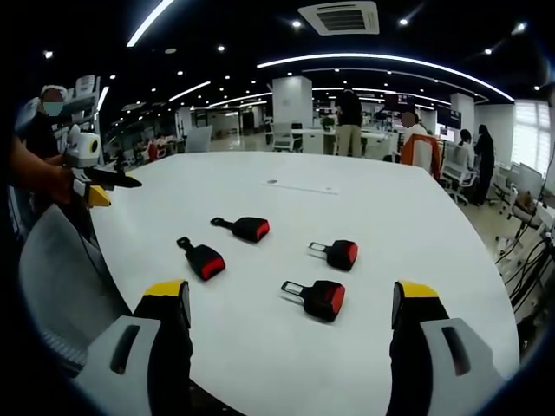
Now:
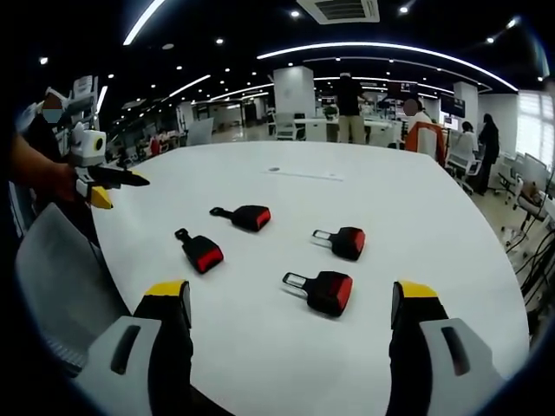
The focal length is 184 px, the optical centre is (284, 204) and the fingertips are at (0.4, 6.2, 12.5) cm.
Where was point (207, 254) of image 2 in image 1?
[210, 262]
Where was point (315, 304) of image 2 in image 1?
[311, 310]
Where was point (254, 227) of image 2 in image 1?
[254, 238]
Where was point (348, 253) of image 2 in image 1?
[341, 264]
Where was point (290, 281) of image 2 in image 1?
[289, 289]
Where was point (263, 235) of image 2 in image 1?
[262, 246]
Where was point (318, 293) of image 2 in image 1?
[315, 300]
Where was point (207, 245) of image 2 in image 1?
[210, 254]
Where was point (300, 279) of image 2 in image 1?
[297, 287]
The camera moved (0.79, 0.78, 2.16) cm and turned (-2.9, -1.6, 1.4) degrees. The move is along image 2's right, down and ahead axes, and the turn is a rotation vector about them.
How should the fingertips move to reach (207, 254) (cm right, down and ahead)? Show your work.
In image 1: (210, 262)
Lens distortion: small
With the camera's turn undone = (210, 262) rotated by (2.9, 1.6, -1.4) degrees = (218, 253)
Parallax in x = 218 − 207 = 11 px
Pixels from centre = 218 − 284 = -66 px
Depth = (focal length × move right − pixels from centre × move ahead) / parallax = (184 × 0.79 − (-66) × 2.16) / 11 = (145.36 − (-142.56)) / 11 = 287.92 / 11 = 26.2 cm
Right of the camera ≈ -11.9 cm
Down from the camera ≈ 7.8 cm
From the fingertips = (right, down, depth) − fingertips = (-11.9, 7.8, 26.2) − (0.4, 6.2, 12.5) = (-12.3, 1.6, 13.7) cm
If I closed now, would that point be between the fingertips? no
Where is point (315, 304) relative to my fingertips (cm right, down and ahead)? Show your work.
In image 1: (311, 310)
Lens distortion: too large to triangulate
Estimated depth ≈ 19.2 cm
Right of the camera ≈ 3.7 cm
Down from the camera ≈ 11.8 cm
From the fingertips = (right, down, depth) − fingertips = (3.7, 11.8, 19.2) − (0.4, 6.2, 12.5) = (3.3, 5.6, 6.7) cm
If I closed now, would that point be between the fingertips? no
